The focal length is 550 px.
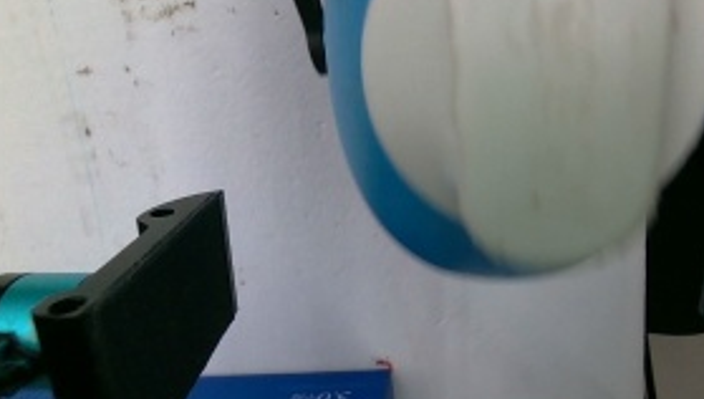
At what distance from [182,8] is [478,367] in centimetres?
24.7

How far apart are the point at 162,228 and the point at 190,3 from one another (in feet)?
0.758

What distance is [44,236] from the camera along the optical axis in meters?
0.330

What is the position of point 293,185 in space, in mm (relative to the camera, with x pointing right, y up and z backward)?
(-30, 7, -299)

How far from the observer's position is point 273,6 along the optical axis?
28.2 cm

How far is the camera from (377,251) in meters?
0.298

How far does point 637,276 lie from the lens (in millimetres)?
278

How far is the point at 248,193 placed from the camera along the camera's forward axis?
11.98 inches

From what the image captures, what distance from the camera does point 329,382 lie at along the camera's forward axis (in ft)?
0.996

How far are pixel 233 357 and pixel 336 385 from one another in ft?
0.215

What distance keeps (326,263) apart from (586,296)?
143 mm

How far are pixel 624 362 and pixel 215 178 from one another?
247mm

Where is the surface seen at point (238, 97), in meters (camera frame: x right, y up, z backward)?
(-0.058, 0.053, -0.294)

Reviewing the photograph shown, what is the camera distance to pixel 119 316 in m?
0.073

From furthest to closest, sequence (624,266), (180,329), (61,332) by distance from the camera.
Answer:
(624,266) > (180,329) > (61,332)

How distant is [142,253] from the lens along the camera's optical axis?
0.265ft

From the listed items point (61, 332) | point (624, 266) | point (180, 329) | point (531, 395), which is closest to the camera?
point (61, 332)

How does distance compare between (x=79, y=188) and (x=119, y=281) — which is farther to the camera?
(x=79, y=188)

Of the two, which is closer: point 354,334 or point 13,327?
point 13,327

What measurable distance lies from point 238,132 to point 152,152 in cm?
4.9

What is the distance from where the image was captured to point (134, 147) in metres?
0.310

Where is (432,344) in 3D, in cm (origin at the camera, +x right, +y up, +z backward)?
(4.6, -8.2, -30.4)

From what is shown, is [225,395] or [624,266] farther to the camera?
[225,395]
